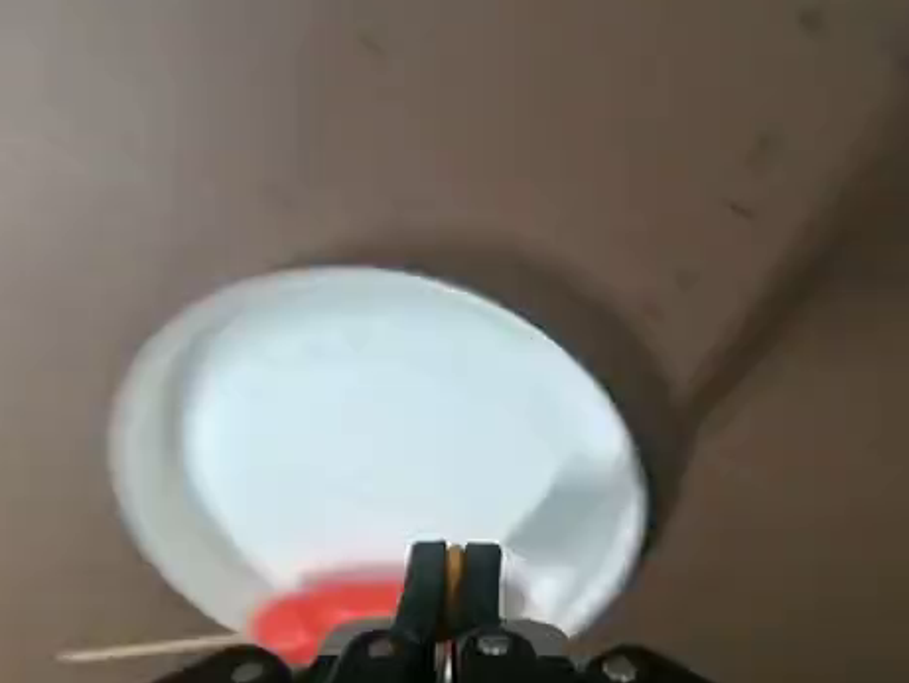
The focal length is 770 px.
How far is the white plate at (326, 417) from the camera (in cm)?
26.5
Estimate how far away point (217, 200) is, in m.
0.241
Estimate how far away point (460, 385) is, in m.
0.262
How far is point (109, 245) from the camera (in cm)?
25.1
